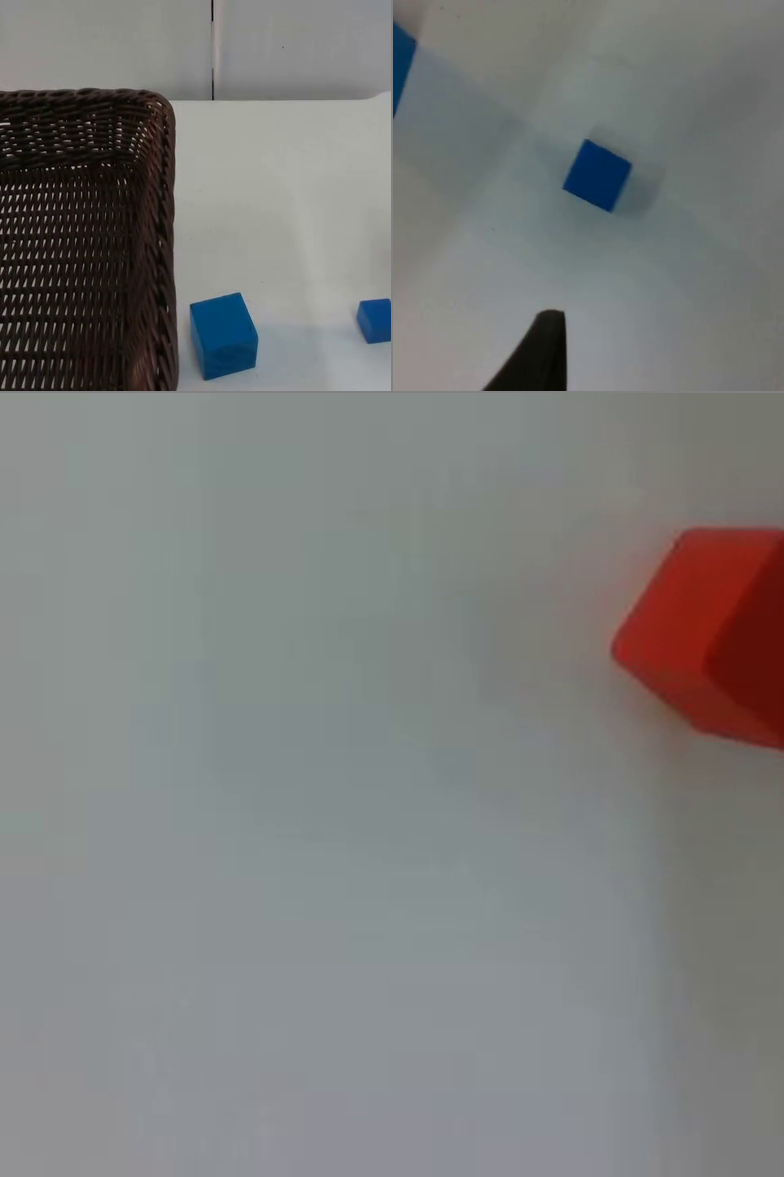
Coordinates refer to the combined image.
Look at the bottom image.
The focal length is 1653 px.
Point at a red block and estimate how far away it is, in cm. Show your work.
Location: (717, 635)
Endpoints: (706, 732), (718, 530)
Span in the image = √((718 − 706)² + (732 − 530)²) = 202 px
Real span ≈ 3.9 cm
Distance from the camera = focal length × real span / span in the image = 1653 × 3.9 / 202 = 31.9 cm
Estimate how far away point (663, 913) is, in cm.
32.4
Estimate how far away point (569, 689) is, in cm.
31.4
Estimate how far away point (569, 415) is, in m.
0.311
